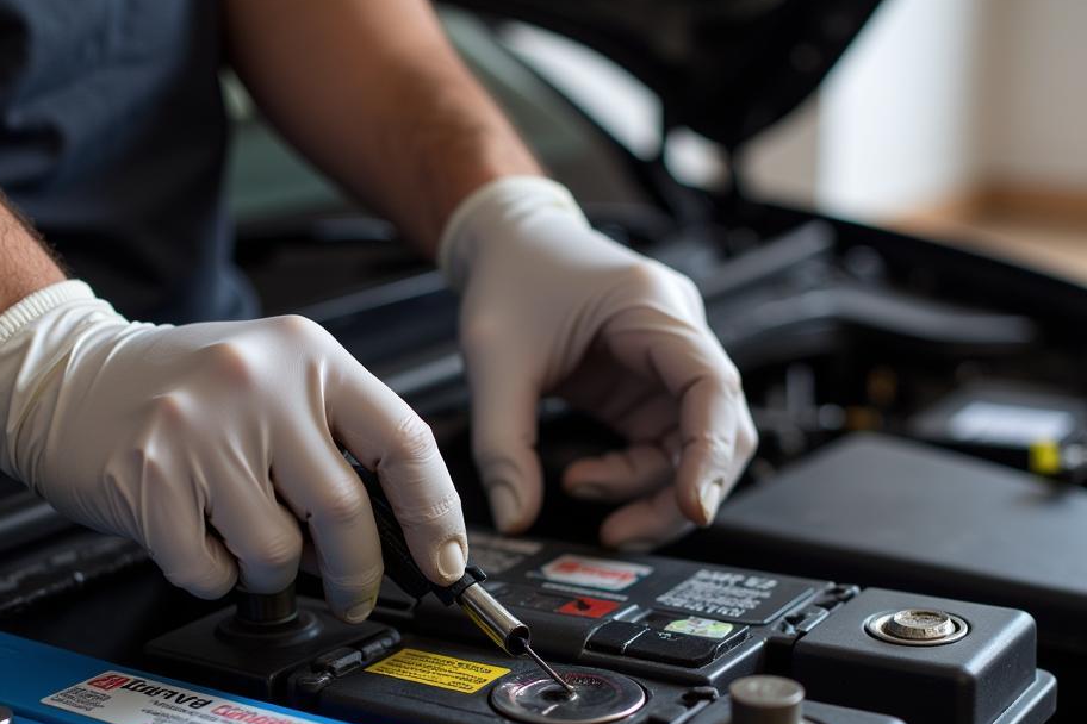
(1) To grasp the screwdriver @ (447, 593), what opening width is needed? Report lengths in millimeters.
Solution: 15 mm
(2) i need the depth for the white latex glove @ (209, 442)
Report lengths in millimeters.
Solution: 713 mm
